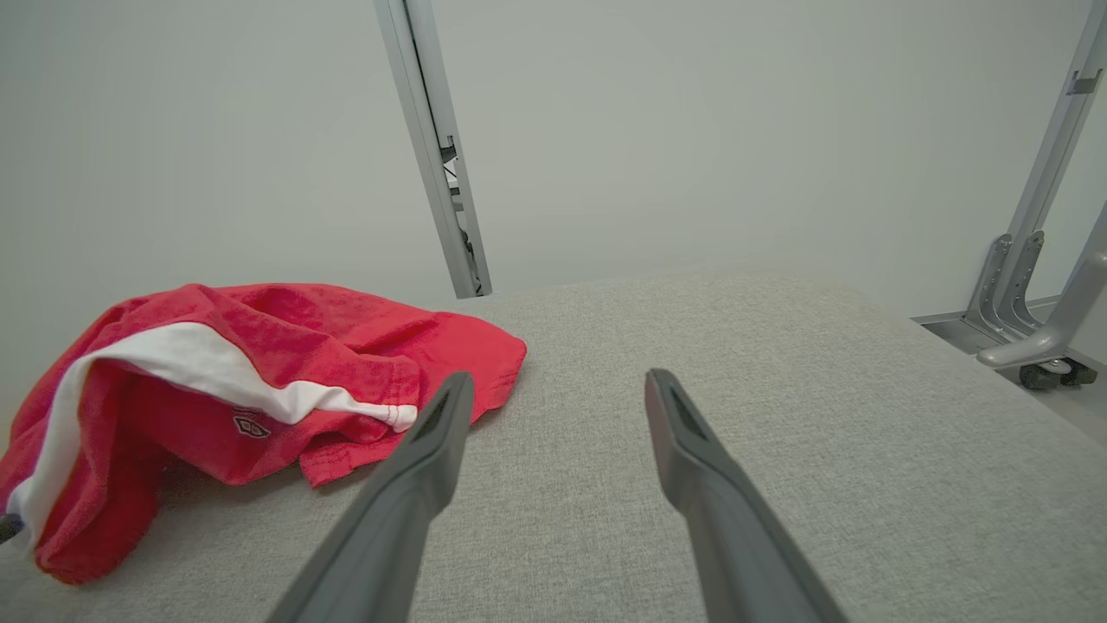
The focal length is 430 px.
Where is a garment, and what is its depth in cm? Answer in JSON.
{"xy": [244, 379], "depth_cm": 20.5}
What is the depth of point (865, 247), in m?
0.740
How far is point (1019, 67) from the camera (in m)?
0.605
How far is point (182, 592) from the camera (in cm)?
19.2
